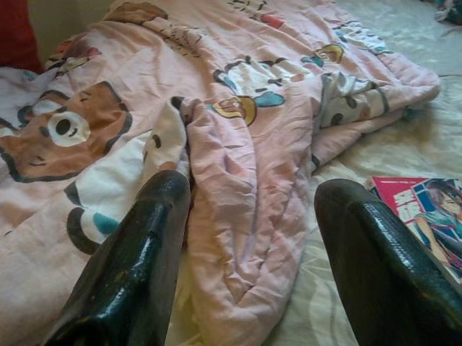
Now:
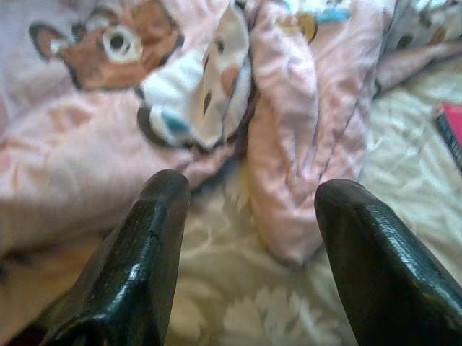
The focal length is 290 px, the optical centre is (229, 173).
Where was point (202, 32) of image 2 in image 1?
[150, 115]
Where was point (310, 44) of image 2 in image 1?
[250, 125]
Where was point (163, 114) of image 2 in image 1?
[96, 216]
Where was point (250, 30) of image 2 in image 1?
[186, 124]
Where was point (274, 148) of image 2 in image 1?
[212, 243]
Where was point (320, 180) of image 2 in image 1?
[260, 271]
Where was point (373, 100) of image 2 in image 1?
[312, 176]
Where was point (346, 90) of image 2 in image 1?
[282, 175]
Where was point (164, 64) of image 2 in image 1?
[109, 150]
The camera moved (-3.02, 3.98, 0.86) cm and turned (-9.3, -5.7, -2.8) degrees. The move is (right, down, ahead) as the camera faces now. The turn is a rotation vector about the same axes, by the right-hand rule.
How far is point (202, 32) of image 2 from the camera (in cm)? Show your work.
Match in image 1: (150, 115)
Lens distortion: small
Corrected for the turn = (150, 115) rotated by (9.3, 5.7, 2.8) degrees = (181, 63)
Shift in y = 63 - 32 = 31 px
Pixels from centre = 63 - 173 = -110 px
Depth = (focal length * move down - pixels from centre * move ahead) / shift = (290 * 3.98 - (-110) * 0.86) / 31 = (1154.2 - (-94.6)) / 31 = 1248.8 / 31 = 40.3 cm
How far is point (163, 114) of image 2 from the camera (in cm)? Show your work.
Match in image 1: (96, 216)
Lens distortion: small
Corrected for the turn = (96, 216) rotated by (9.3, 5.7, 2.8) degrees = (130, 162)
Shift in y = 162 - 114 = 48 px
Pixels from centre = 162 - 173 = -11 px
Depth = (focal length * move down - pixels from centre * move ahead) / shift = (290 * 3.98 - (-11) * 0.86) / 48 = (1154.2 - (-9.46)) / 48 = 1163.66 / 48 = 24.2 cm
